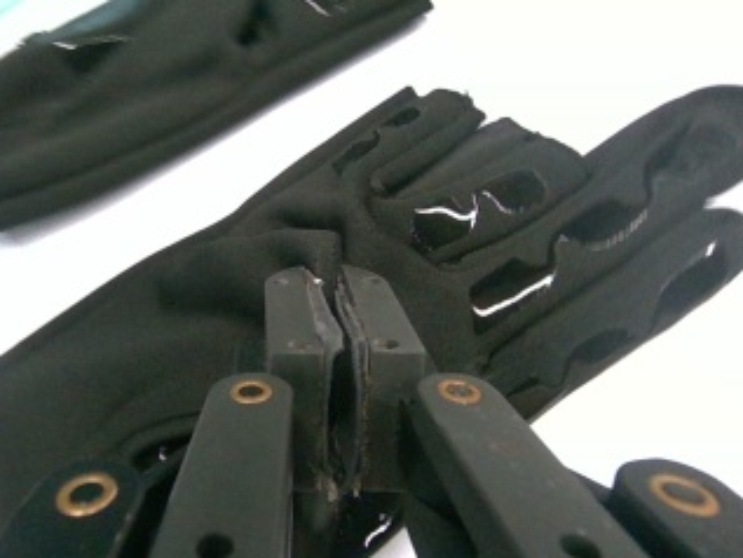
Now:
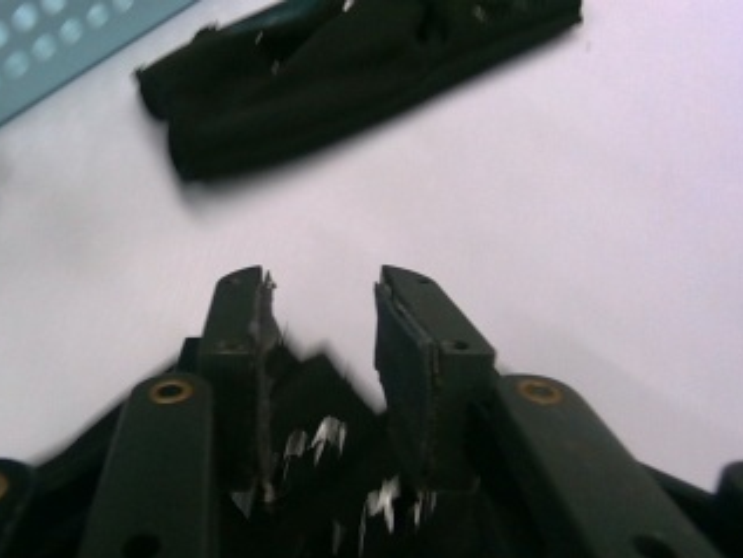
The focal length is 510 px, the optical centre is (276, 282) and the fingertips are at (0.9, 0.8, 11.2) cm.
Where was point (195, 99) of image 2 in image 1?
out of view
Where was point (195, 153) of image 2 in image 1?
out of view
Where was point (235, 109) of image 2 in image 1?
[32, 140]
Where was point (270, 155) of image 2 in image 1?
[71, 195]
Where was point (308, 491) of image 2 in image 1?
out of view
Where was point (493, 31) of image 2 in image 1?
[329, 26]
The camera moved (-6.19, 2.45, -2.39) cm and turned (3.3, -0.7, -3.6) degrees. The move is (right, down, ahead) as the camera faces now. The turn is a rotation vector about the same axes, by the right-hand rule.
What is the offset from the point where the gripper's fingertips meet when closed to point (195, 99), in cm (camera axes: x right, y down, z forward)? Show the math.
In image 1: out of view, so can't triangulate
Depth ≈ 20.3 cm
Right of the camera = (x - centre x) * depth / focal length = (195 - 276) * 20.3 / 510 = -3.2 cm
Down from the camera = (y - centre y) * depth / focal length = (99 - 282) * 20.3 / 510 = -7.3 cm
Offset = (right, down, depth) - fingertips = (-3.2, -7.3, 20.3) - (0.9, 0.8, 11.2) = (-4.1, -8.1, 9.1) cm
Would closing now pinch that exact spot? no
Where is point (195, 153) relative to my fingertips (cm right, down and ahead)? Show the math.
In image 1: out of view, so can't triangulate
Depth ≈ 18.6 cm
Right of the camera = (x - centre x) * depth / focal length = (195 - 276) * 18.6 / 510 = -3.0 cm
Down from the camera = (y - centre y) * depth / focal length = (153 - 282) * 18.6 / 510 = -4.7 cm
Offset = (right, down, depth) - fingertips = (-3.0, -4.7, 18.6) - (0.9, 0.8, 11.2) = (-3.9, -5.5, 7.4) cm
Would closing now pinch that exact spot? no
